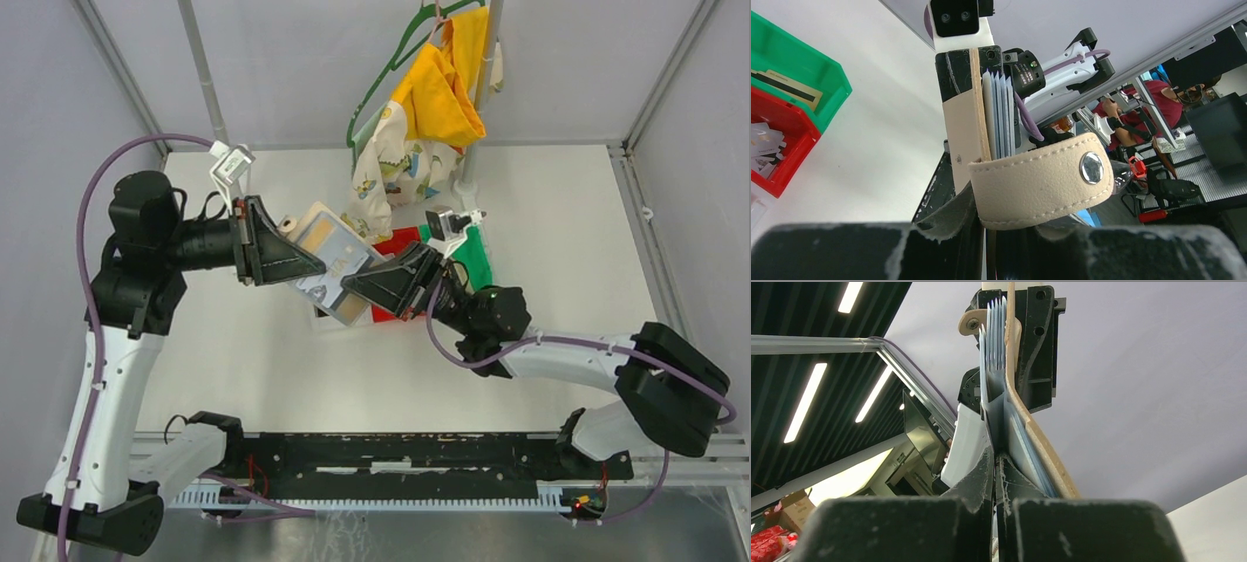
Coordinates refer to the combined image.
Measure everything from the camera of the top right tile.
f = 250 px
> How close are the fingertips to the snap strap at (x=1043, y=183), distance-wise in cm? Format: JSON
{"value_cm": 7.8}
